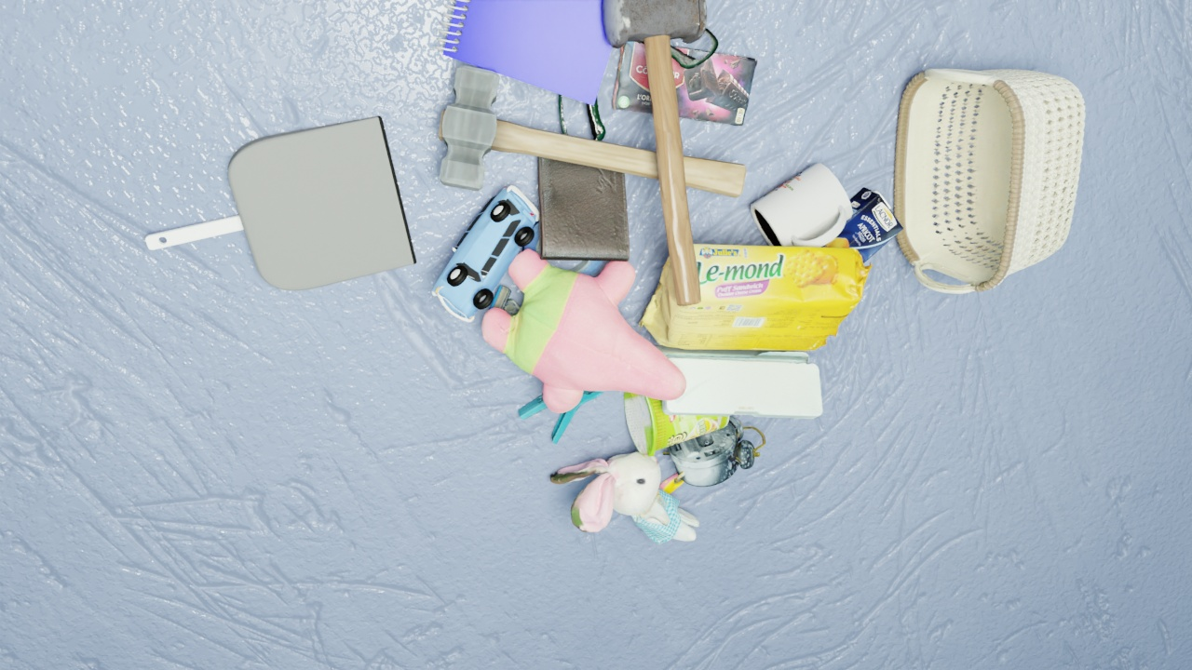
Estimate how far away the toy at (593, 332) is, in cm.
95.1
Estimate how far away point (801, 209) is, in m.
0.940
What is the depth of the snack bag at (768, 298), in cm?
97.3
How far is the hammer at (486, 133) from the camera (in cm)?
89.4
